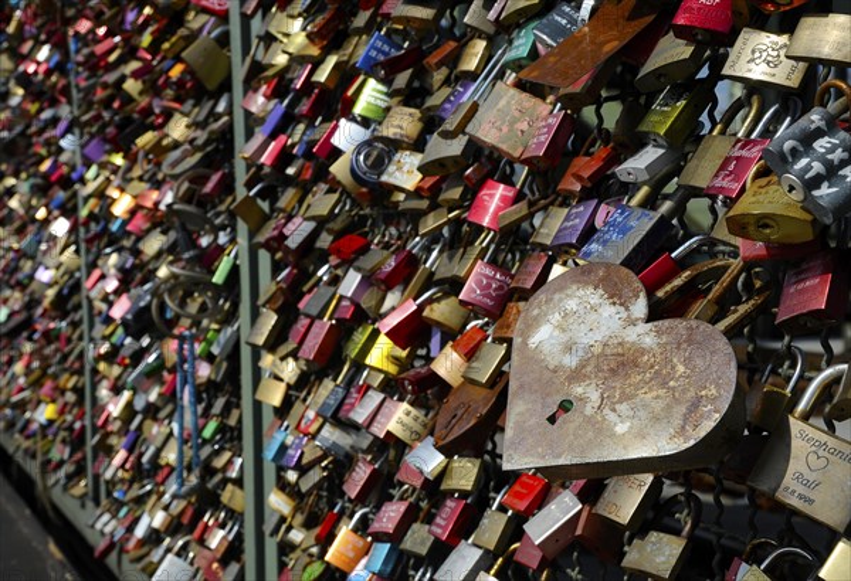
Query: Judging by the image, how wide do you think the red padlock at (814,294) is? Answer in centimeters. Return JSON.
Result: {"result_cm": 4.8}
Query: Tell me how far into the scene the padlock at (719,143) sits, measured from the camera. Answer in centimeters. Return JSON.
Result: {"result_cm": 90.8}
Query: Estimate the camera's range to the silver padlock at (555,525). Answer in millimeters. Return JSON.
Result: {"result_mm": 988}
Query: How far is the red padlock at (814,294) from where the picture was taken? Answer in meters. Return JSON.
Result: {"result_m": 0.836}
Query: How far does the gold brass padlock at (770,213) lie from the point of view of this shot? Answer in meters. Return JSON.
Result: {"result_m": 0.810}
